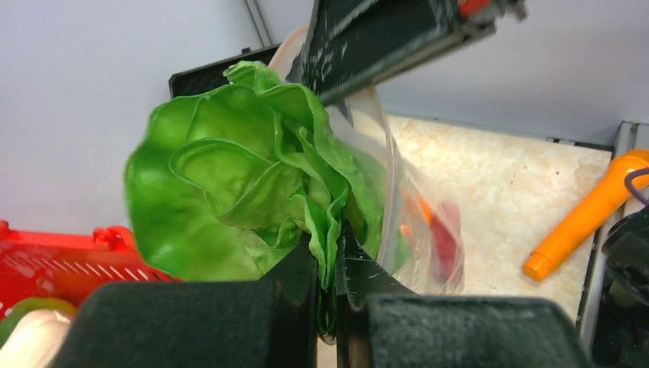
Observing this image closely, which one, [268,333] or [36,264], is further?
[36,264]

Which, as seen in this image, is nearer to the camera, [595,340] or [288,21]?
[595,340]

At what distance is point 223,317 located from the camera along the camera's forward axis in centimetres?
3.2

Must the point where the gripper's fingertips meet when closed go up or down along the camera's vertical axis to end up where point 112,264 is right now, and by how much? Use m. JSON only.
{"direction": "down", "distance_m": 0.050}

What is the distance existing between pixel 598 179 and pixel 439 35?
50.1 centimetres

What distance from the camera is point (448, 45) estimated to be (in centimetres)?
11.0

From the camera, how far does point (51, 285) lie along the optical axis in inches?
14.68

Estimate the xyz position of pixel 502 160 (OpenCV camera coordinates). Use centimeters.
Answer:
(27.8, -3.8, 53.0)

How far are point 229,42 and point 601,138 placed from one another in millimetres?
758

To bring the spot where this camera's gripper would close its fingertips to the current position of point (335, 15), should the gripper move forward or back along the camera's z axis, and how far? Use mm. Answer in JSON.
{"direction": "back", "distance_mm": 19}

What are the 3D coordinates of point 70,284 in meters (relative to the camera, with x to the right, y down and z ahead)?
(-0.279, 0.107, 0.351)

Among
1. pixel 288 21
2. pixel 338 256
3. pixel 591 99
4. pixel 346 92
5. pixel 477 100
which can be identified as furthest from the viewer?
pixel 288 21

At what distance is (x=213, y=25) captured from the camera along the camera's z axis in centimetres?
71.1

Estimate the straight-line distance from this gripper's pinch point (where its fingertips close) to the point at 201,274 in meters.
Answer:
0.068

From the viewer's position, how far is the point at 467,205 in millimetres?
492

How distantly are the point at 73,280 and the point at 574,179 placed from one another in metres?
0.644

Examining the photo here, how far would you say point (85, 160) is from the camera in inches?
23.01

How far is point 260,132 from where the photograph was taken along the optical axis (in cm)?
14.4

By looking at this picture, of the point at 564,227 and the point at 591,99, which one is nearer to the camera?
the point at 564,227

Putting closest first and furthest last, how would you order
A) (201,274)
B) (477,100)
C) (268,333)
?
(268,333) → (201,274) → (477,100)

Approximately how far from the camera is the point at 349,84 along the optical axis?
0.136 m

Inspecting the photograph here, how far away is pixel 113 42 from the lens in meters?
0.571

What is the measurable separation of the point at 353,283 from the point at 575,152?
0.570 m

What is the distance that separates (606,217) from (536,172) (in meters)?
0.115

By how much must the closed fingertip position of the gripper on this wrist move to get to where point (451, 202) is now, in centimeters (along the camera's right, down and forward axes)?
(18.2, 0.7, 34.3)

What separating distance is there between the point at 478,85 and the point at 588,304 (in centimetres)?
40.6

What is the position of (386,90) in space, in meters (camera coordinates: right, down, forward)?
(0.126, -0.209, 0.741)
